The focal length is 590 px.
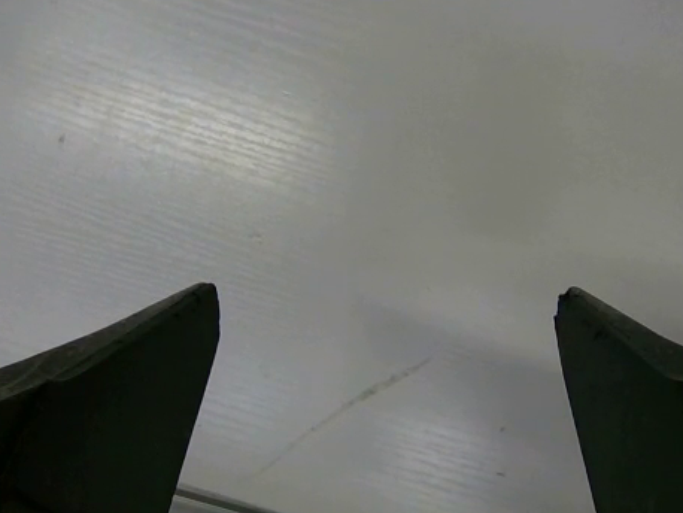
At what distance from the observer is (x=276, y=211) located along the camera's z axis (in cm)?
26.7

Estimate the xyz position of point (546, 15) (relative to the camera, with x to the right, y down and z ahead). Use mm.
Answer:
(91, -107, 246)

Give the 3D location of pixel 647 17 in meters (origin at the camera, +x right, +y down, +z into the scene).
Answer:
(0.136, -0.106, 0.240)

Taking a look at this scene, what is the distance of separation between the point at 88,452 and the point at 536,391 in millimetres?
207

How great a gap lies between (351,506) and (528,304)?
0.402ft

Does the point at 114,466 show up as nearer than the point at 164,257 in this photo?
Yes

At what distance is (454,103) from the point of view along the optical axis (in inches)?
9.99

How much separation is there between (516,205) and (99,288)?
0.193 metres

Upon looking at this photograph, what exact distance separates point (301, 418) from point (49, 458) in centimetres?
19.2

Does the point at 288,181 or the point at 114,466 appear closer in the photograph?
the point at 114,466

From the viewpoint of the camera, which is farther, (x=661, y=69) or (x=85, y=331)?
(x=85, y=331)

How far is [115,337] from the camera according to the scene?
0.112m

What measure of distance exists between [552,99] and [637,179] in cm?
5.2

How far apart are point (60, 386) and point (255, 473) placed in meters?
0.204

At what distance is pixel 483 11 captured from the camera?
0.249 meters

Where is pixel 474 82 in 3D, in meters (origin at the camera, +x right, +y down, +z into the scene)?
(0.059, -0.077, 0.252)

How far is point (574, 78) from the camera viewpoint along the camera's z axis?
0.246 metres

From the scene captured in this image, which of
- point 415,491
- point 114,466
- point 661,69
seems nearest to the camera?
point 114,466

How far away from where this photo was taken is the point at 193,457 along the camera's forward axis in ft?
0.922

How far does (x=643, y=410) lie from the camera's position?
0.300 feet

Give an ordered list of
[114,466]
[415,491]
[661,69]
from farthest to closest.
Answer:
[415,491]
[661,69]
[114,466]

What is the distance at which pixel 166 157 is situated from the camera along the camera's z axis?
0.891 ft

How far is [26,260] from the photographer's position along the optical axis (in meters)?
0.284
